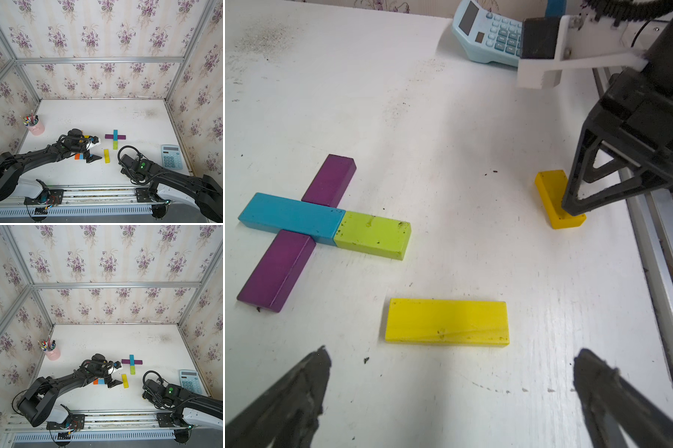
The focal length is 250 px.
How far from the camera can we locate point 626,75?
0.528ft

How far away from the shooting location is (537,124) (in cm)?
32.3

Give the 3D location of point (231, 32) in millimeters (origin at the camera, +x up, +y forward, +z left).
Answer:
(307, 428, 370)

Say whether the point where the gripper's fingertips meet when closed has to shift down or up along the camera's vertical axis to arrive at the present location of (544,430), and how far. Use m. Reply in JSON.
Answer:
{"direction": "down", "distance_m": 0.079}

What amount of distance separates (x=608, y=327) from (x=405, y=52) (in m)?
0.442

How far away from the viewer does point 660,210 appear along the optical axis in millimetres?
260

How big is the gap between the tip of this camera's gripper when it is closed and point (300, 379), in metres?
0.051

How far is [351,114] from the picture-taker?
1.059 ft

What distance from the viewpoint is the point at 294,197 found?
0.839 ft

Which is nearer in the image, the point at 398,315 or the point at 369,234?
the point at 398,315

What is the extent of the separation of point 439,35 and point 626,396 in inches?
20.18

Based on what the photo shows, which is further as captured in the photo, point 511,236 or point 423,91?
point 423,91

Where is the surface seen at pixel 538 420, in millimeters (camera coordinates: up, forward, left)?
(-124, 170, -60)

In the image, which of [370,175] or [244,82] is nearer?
[370,175]

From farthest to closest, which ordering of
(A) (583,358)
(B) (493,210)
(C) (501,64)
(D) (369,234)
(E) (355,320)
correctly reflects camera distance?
(C) (501,64) → (B) (493,210) → (D) (369,234) → (E) (355,320) → (A) (583,358)

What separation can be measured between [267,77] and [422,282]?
0.373 meters

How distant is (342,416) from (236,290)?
0.427ft

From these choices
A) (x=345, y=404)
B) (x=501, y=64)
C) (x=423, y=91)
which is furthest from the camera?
(x=501, y=64)

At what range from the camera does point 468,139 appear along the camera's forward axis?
11.97 inches

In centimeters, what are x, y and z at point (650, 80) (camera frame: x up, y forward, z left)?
(8.6, 15.8, -12.9)

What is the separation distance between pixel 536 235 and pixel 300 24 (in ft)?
1.744

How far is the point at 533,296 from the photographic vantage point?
0.212 m

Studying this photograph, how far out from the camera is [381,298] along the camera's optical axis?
8.20 inches

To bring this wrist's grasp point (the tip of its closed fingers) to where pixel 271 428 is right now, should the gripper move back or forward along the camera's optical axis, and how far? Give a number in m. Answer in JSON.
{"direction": "back", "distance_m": 0.027}

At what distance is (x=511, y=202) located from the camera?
25.9 cm

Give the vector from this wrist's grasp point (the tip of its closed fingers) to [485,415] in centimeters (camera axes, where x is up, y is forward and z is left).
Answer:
(-7.2, 7.5, -2.4)

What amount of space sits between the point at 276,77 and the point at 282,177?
0.192 metres
